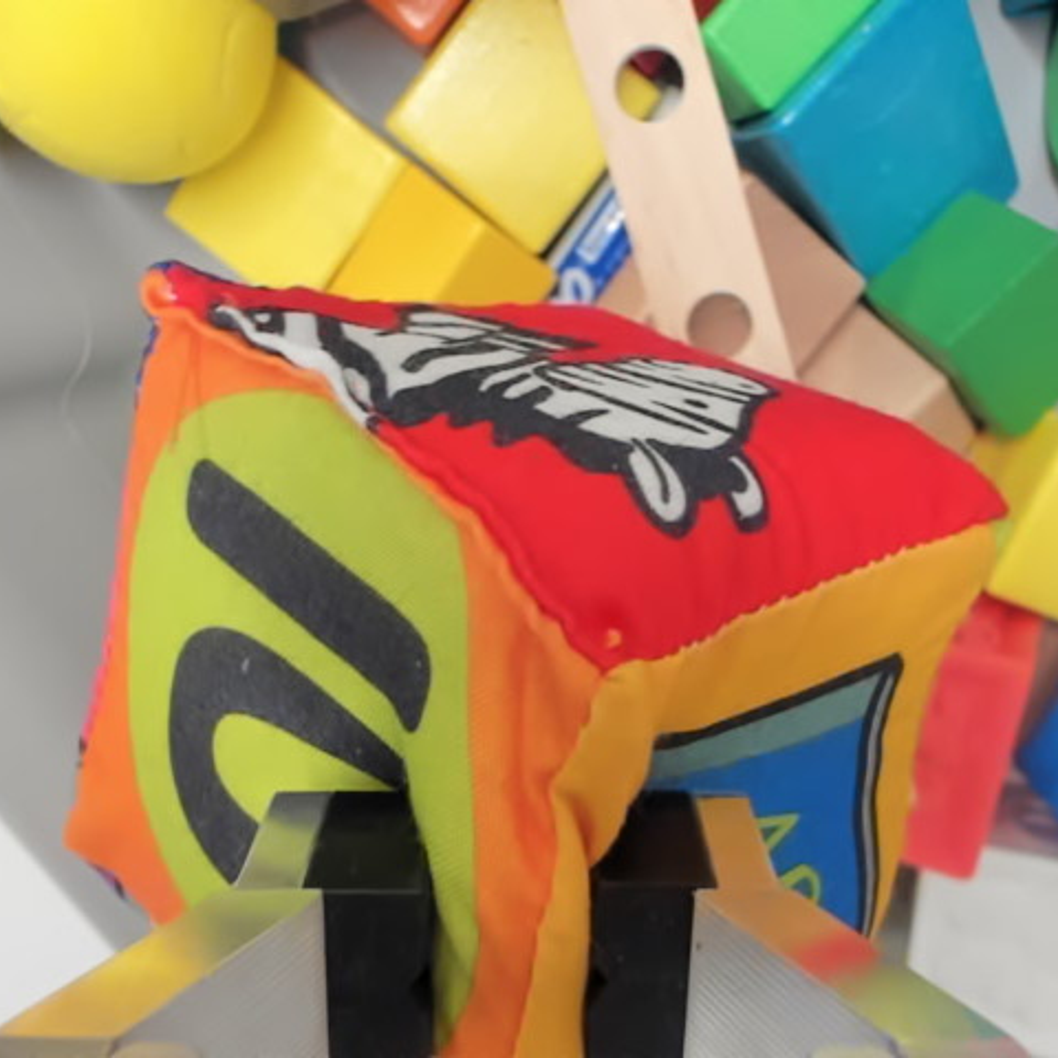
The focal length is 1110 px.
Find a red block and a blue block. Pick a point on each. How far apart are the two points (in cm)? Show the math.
Red block: at (975, 706), depth ≈ 24.9 cm
Blue block: at (893, 131), depth ≈ 23.8 cm
Gap in the image plane ≈ 12.6 cm
Depth gap = 24.9 − 23.8 = 1.1 cm
Total distance = √(gap in the image plane² + depth gap²) = √(12.6² + 1.1²) = 12.6 cm
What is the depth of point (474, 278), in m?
0.254
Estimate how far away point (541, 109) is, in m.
0.251
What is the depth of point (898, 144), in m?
0.241
